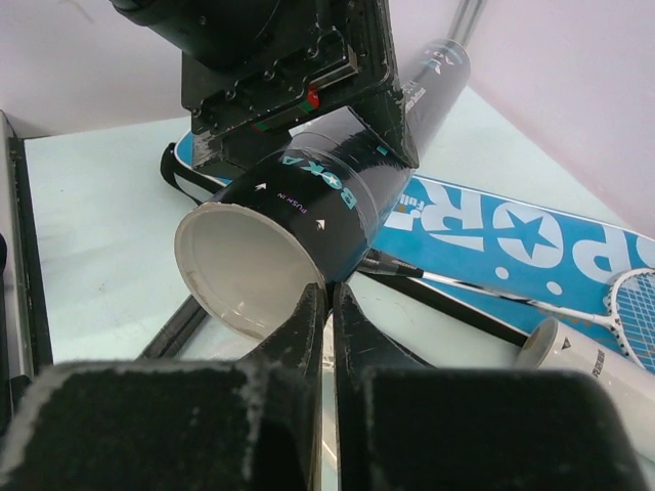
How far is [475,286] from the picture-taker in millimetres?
411

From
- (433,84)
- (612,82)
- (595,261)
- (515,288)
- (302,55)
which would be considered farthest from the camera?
(612,82)

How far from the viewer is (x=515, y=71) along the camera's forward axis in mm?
661

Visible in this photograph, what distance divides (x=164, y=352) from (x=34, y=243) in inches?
7.59

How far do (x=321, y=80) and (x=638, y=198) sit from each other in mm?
588

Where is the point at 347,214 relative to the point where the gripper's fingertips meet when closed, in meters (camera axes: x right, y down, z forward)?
(0.007, -0.030, 0.010)

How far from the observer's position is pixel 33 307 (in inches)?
13.90

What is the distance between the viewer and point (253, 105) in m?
0.161

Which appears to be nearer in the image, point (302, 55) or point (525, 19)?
point (302, 55)

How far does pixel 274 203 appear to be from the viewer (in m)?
0.143

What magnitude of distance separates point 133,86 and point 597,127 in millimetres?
660

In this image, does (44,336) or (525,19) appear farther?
(525,19)

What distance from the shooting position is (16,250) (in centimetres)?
38.1

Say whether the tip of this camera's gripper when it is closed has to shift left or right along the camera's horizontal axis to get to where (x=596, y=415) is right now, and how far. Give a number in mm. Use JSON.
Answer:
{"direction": "right", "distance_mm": 22}

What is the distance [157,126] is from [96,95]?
98 millimetres

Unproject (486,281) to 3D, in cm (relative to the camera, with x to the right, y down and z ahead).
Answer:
(16.9, 3.7, 43.7)

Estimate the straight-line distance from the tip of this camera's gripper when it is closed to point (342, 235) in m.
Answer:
0.023

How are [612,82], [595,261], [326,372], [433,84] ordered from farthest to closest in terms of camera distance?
[612,82] → [595,261] → [433,84] → [326,372]

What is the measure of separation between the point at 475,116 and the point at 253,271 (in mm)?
624

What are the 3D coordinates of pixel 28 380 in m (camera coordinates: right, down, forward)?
(-0.243, 0.106, 0.316)

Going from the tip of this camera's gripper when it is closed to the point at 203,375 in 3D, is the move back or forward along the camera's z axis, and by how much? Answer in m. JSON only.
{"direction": "back", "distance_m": 0.115}

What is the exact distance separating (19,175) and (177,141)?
0.574ft

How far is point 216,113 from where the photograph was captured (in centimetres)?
17.2

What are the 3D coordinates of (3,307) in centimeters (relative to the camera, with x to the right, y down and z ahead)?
(-28.4, 5.1, 34.2)

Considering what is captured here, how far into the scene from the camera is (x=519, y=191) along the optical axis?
22.08 inches

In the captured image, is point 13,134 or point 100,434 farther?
point 13,134

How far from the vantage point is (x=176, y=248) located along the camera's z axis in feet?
0.518
